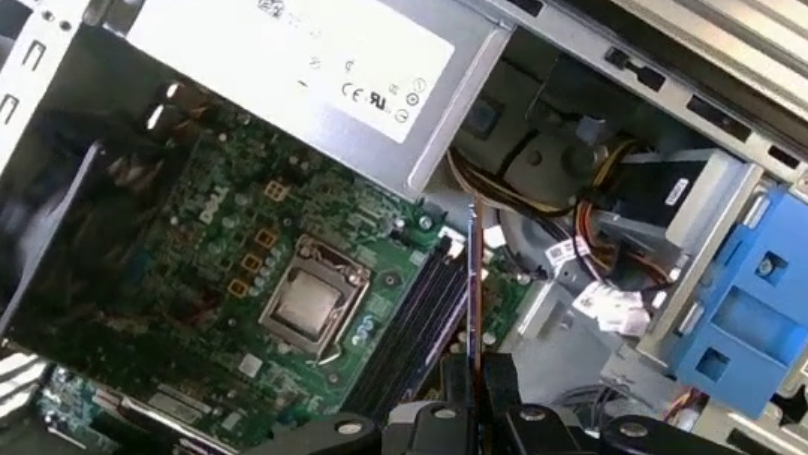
Estimate the processor socket's real width, not how big it looks in the image. In centimeters, please.
4.9cm

Check which of the blue drive bracket and the processor socket is farther from the camera.
The processor socket

